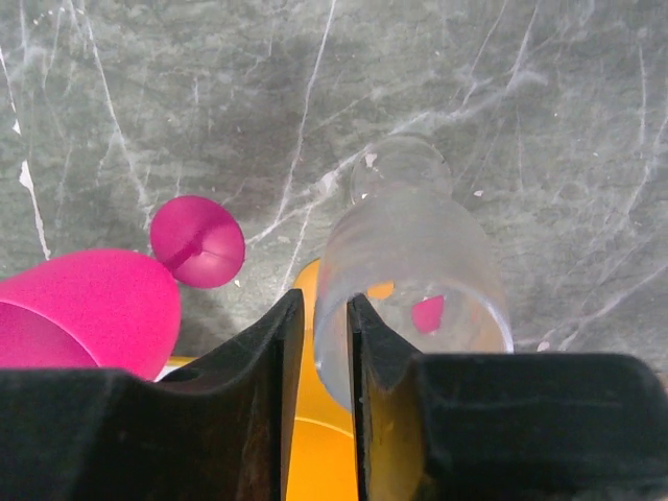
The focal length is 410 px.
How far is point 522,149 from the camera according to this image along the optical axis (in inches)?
10.40

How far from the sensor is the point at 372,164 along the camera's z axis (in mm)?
278

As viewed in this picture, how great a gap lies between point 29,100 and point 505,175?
335mm

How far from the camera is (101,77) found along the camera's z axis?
0.277 m

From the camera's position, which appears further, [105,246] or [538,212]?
[105,246]

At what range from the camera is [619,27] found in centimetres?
23.4

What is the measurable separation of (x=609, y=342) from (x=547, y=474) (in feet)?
1.114

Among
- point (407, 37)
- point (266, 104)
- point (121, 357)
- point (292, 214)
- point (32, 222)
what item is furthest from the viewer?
point (32, 222)

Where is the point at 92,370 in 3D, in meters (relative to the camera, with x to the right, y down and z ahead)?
(-0.020, 0.010, 0.033)

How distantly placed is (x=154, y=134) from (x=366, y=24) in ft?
0.530

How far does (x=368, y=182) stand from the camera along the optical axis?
0.928 feet

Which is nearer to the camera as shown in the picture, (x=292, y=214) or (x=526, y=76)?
(x=526, y=76)

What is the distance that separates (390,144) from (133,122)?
181 mm

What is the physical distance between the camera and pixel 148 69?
0.271 meters

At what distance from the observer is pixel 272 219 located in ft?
0.985

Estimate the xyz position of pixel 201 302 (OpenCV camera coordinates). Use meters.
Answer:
(-0.114, 0.044, 0.333)

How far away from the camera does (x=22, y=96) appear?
0.287 meters
